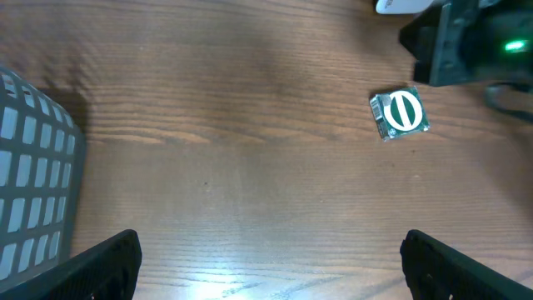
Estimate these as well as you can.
What is the current distance between the fingertips and the grey basket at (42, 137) (centimetres)? Answer in a sentence.
Answer:
From the end effector fingertips to the grey basket it is 26.4 cm.
Along the gripper's pointing direction, would the green packet lie beyond a 50 cm advance? (yes/no)
Answer:
no
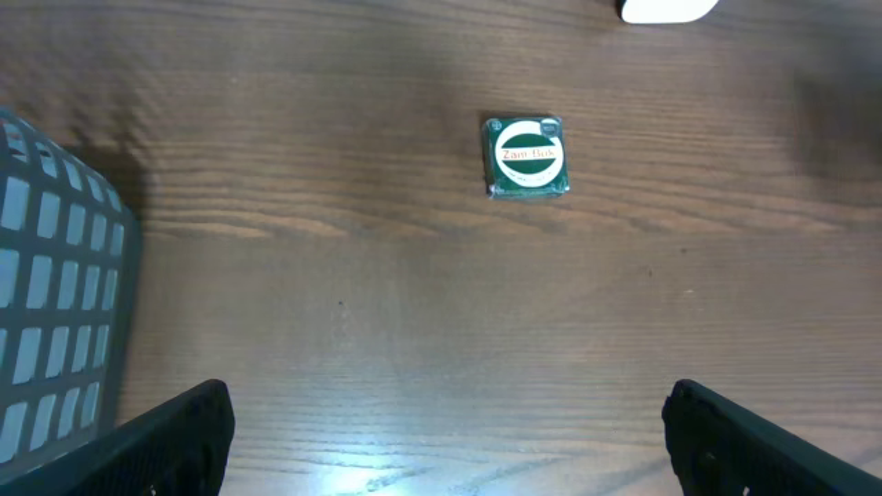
What is the current distance between the fingertips and the green packet (centimetres)? Answer in a sentence.
Answer:
From the end effector fingertips to the green packet it is 29.6 cm.
